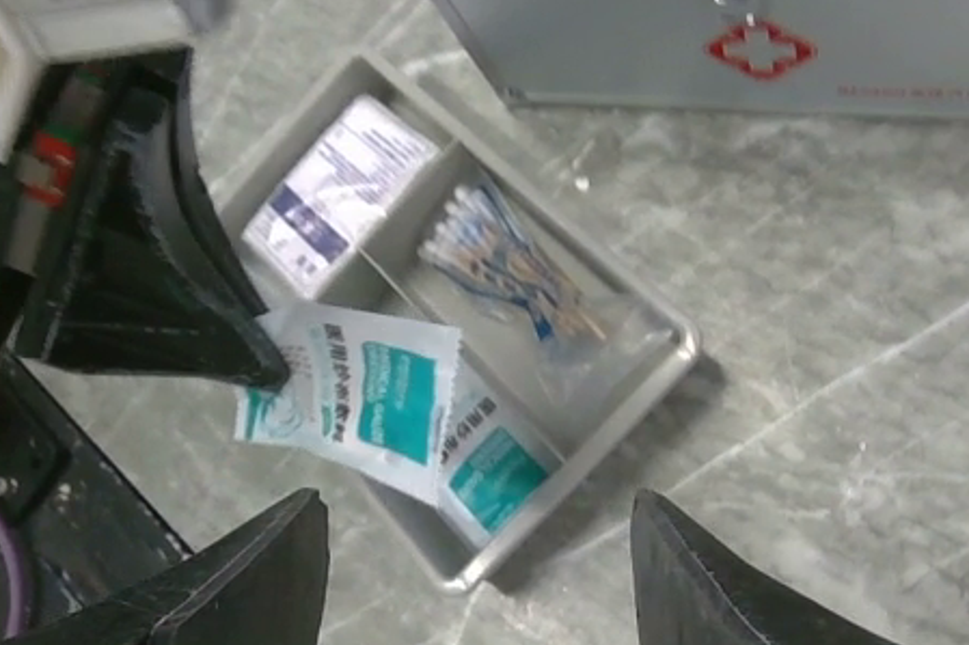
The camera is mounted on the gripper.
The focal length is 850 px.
### Give me the depth of the tray near (x=387, y=279).
14.6 inches

### Give me the depth of the white printed packet near (x=363, y=404).
11.3 inches

### sideways offset the tray near (x=387, y=279) vs gripper
left by 1.9 inches

### Must the jaws be moved left so they line up with the white printed packet near (x=363, y=404)? Reply YES or NO.
YES

